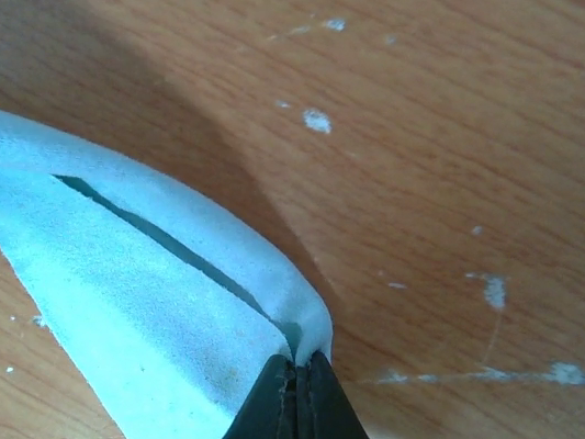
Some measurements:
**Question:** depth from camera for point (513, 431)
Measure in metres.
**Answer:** Roughly 0.088 m.

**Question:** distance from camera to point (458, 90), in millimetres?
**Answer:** 79 mm from the camera.

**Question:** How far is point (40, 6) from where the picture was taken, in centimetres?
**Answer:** The depth is 9.7 cm.

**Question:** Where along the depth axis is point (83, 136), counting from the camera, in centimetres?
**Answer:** It's roughly 10.0 cm from the lens.

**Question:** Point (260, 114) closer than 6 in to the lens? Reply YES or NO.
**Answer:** YES

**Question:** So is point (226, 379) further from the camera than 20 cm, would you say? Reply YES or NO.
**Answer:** NO

